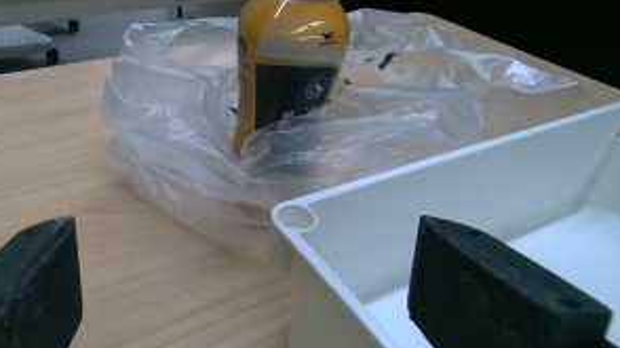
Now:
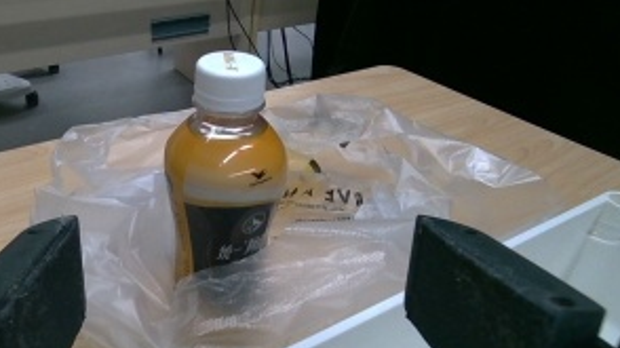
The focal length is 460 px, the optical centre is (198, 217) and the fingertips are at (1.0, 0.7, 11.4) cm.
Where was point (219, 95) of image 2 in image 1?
out of view
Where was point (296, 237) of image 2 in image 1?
[356, 95]
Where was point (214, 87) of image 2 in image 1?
out of view
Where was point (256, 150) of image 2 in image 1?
[326, 13]
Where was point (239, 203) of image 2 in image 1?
[307, 62]
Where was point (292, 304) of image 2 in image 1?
[356, 146]
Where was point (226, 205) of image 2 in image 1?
[296, 64]
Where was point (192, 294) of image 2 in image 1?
[263, 141]
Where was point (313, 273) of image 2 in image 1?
[373, 124]
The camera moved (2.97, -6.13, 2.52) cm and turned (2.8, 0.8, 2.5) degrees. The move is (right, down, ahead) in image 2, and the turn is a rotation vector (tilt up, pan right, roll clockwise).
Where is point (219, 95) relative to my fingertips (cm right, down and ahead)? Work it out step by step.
Same point in image 1: out of view, so can't triangulate
Depth ~ 18.8 cm
Right of the camera = (x - centre x) * depth / focal length = (219 - 198) * 18.8 / 460 = 0.9 cm
Down from the camera = (y - centre y) * depth / focal length = (95 - 217) * 18.8 / 460 = -5.0 cm
From the fingertips = (right, down, depth) - fingertips = (0.9, -5.0, 18.8) - (1.0, 0.7, 11.4) = (-0.1, -5.7, 7.4) cm
Between the fingers? no
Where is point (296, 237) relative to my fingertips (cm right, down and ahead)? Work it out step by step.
Same point in image 1: (356, 95)
Lens distortion: small
Corrected for the turn = (356, 95) rotated by (-2.8, -0.8, -2.5) degrees = (342, 113)
Shift in y = 113 - 237 = -124 px
Pixels from centre = 113 - 217 = -104 px
Depth = (focal length * move down - pixels from centre * move ahead) / shift = (460 * (-6.13) - (-104) * 2.52) / (-124) = (-2819.8 - (-262.08)) / (-124) = -2557.72 / (-124) = 20.6 cm
Right of the camera = (x - centre x) * depth / focal length = (296 - 198) * 20.6 / 460 = 4.4 cm
Down from the camera = (y - centre y) * depth / focal length = (237 - 217) * 20.6 / 460 = 0.9 cm
From the fingertips = (right, down, depth) - fingertips = (4.4, 0.9, 20.6) - (1.0, 0.7, 11.4) = (3.4, 0.2, 9.2) cm
Between the fingers? no
